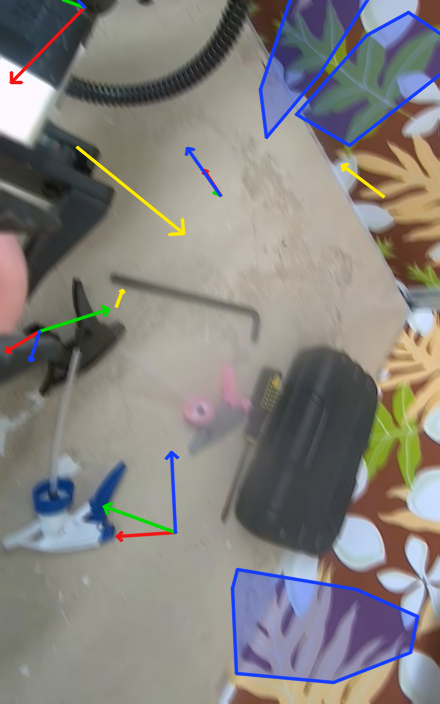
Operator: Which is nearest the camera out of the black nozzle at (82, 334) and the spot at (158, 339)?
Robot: The black nozzle at (82, 334).
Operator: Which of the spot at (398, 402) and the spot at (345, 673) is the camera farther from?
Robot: The spot at (398, 402).
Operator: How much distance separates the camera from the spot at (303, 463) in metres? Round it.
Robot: 0.51 m.
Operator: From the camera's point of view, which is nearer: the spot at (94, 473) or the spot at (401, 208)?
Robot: The spot at (94, 473).
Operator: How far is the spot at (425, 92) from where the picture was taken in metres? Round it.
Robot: 0.49 m.
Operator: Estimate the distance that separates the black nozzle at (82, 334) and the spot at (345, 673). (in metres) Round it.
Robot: 0.47 m.
